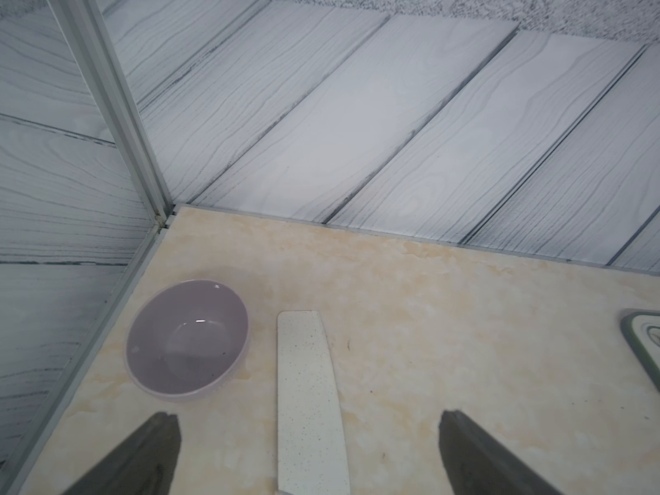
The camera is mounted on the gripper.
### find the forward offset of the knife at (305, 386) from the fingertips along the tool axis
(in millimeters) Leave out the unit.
141

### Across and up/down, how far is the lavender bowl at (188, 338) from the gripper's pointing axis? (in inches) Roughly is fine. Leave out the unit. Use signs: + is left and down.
5, 5

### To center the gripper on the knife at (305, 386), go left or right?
right

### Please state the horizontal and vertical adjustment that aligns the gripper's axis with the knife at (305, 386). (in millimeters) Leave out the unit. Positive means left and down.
-13, 165

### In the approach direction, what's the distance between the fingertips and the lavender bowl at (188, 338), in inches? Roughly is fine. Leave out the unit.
7

